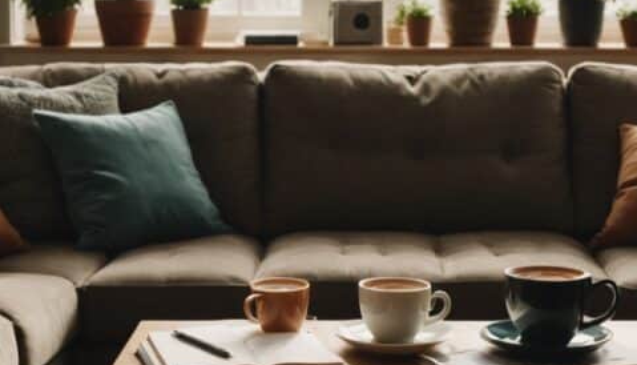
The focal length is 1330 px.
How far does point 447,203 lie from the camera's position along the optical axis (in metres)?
3.56

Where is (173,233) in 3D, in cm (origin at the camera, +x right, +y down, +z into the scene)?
(-37, 13, 343)

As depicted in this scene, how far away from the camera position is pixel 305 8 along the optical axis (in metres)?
4.98

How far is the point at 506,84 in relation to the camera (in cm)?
366

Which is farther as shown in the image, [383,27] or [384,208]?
[383,27]

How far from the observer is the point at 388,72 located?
12.2ft

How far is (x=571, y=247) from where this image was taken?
3355 mm

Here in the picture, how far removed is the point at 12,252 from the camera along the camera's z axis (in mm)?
3310

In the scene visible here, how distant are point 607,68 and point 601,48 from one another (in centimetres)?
99

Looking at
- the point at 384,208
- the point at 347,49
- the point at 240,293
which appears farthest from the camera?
the point at 347,49

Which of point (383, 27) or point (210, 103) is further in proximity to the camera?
point (383, 27)

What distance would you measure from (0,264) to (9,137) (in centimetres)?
39

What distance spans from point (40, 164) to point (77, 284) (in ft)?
1.69

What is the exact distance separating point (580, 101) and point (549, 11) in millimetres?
1379

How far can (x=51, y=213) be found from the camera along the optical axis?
11.3 ft

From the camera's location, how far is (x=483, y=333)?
221 centimetres

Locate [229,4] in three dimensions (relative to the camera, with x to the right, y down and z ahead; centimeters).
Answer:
(-34, -67, 501)

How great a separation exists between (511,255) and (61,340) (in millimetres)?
1091

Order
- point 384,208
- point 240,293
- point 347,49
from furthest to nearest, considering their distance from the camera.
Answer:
point 347,49, point 384,208, point 240,293

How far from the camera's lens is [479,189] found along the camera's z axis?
3.56m

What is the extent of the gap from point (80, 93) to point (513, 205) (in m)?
1.20

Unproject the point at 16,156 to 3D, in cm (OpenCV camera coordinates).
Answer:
(-77, -7, 343)

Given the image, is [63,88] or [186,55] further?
[186,55]
